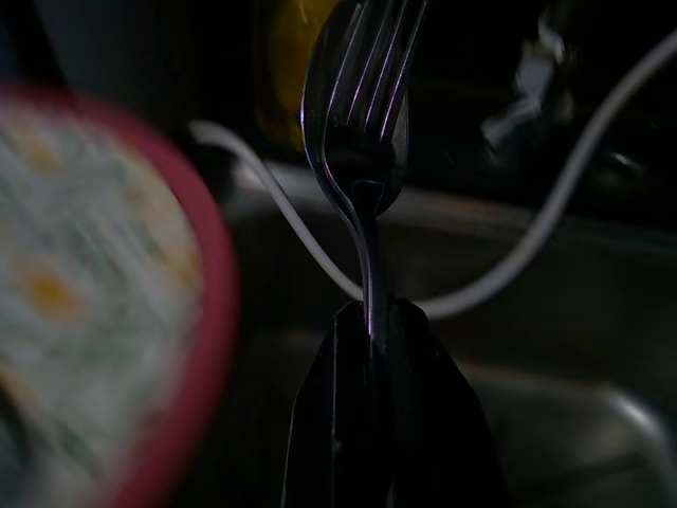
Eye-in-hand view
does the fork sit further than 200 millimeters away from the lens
No
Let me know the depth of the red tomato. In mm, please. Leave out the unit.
Not in frame
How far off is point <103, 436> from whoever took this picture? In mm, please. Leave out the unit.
115
